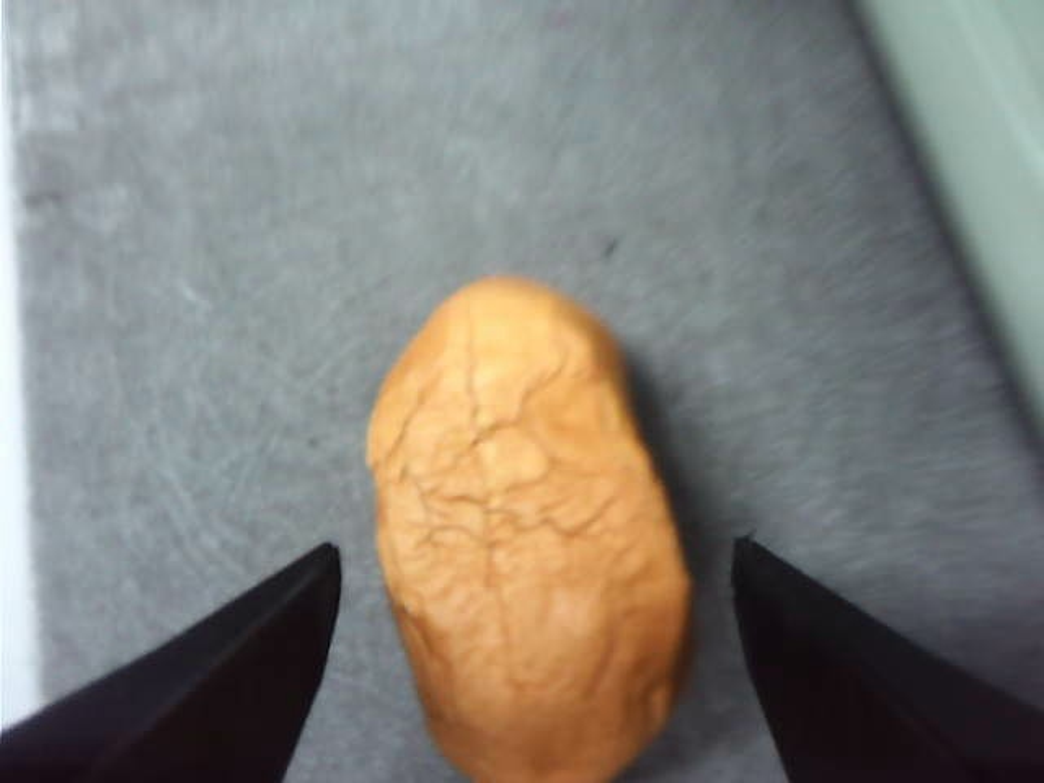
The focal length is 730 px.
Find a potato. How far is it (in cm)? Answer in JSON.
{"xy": [522, 540], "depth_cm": 11.7}
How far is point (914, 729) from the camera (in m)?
0.073
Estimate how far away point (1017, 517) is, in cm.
15.6
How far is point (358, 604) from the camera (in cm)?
15.8
